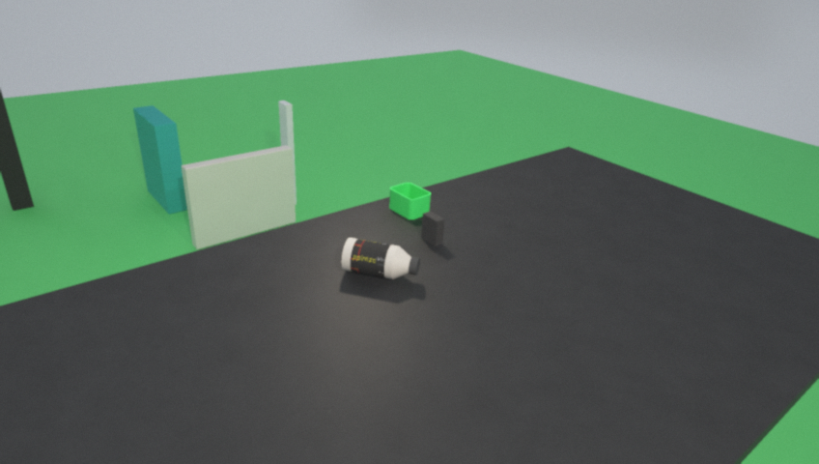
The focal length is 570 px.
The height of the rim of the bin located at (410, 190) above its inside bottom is 4.3 cm.
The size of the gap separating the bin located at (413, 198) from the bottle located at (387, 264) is 19.3 cm.
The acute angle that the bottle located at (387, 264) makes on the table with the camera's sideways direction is 14°.
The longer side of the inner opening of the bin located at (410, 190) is 7.1 cm.
